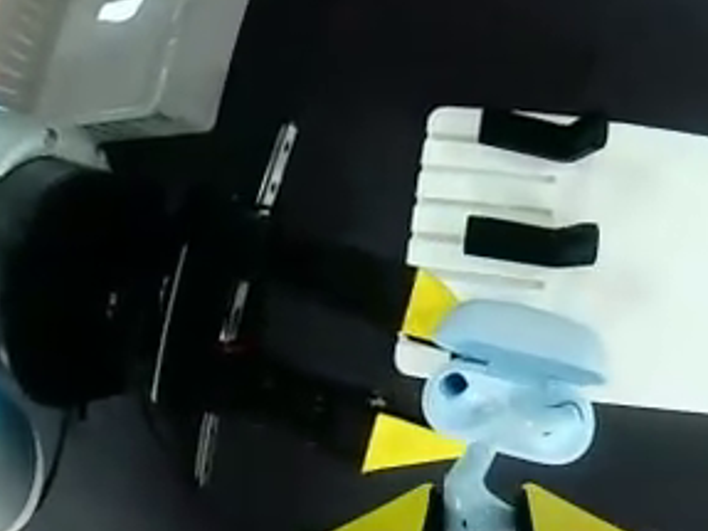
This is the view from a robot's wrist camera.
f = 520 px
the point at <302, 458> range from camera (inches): 12.4
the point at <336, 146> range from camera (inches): 12.9
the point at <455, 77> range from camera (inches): 12.0
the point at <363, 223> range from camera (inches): 12.4
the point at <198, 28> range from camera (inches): 12.6
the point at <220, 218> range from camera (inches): 6.8
